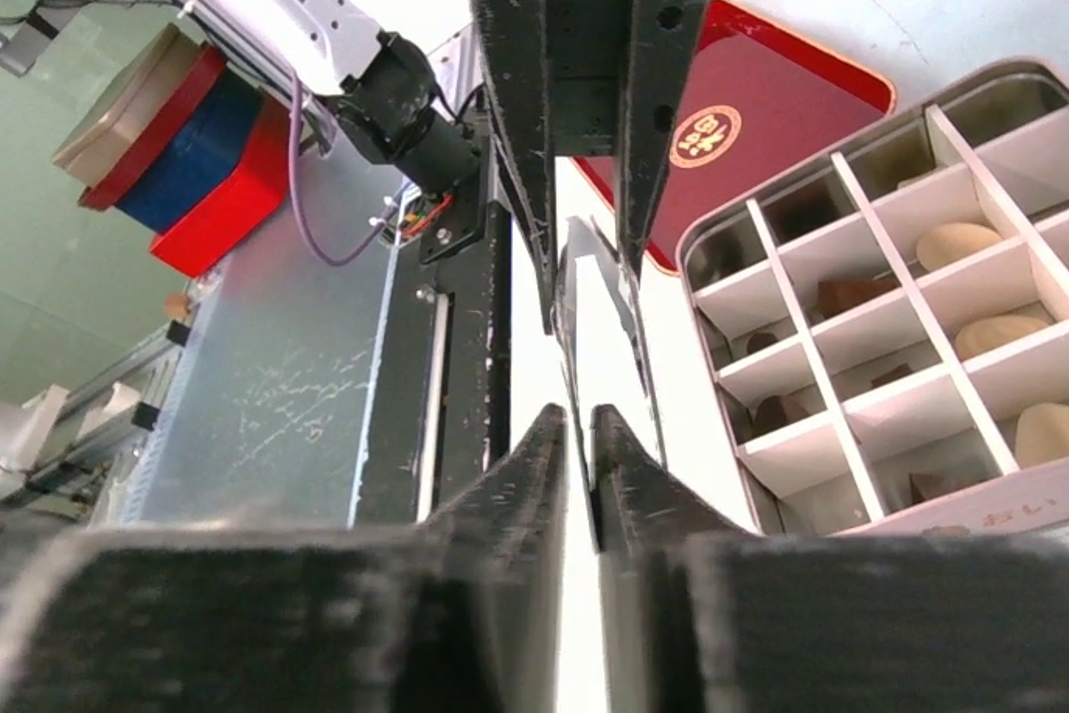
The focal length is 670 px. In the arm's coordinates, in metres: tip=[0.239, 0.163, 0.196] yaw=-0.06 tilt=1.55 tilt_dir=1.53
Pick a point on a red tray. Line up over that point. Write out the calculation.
Red tray: pixel (782, 98)
Where the gripper would land: (833, 621)
Offset right in the image ≈ 0.045 m (as if seen from straight overhead; perspective puts the point's pixel left of the landing spot)
Offset up in the image ≈ 0.321 m
Image right, in the arm's axes = (cos(yaw), sin(yaw)) = (cos(-0.06), sin(-0.06)) = (0.998, -0.060)
Image up, in the arm's axes = (-sin(yaw), cos(yaw)) = (0.060, 0.998)
Move = offset right × image right + offset up × image up = 0.045 × (0.998, -0.060) + 0.321 × (0.060, 0.998) = (0.064, 0.318) m
Goal = tip + move = (0.239, 0.163) + (0.064, 0.318) = (0.303, 0.481) m
Length of the move = √(0.064² + 0.318²) = 0.324 m
Lined up before moving (within 0.02 m)? 0.324 ≥ 0.02, so no
